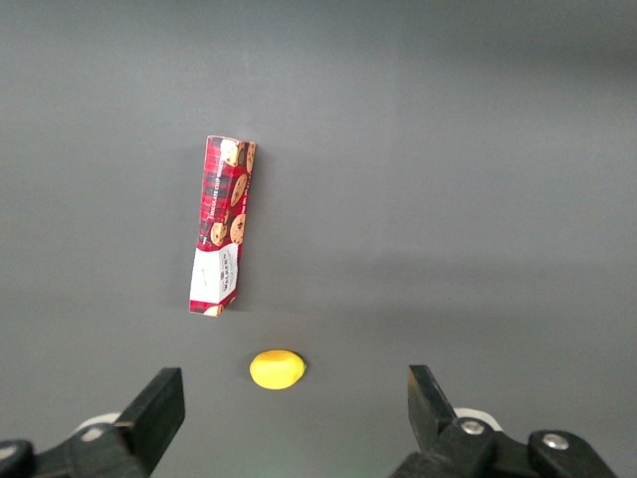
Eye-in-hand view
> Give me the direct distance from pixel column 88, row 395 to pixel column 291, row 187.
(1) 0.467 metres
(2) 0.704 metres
1
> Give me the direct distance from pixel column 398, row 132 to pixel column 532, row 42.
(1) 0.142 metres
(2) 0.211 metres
2
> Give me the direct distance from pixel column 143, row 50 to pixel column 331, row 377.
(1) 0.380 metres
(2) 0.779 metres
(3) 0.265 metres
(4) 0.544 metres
4
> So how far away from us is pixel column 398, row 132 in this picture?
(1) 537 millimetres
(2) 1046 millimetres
1
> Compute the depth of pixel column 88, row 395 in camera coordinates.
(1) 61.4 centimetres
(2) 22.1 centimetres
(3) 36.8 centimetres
1
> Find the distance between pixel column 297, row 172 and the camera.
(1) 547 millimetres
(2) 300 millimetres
1
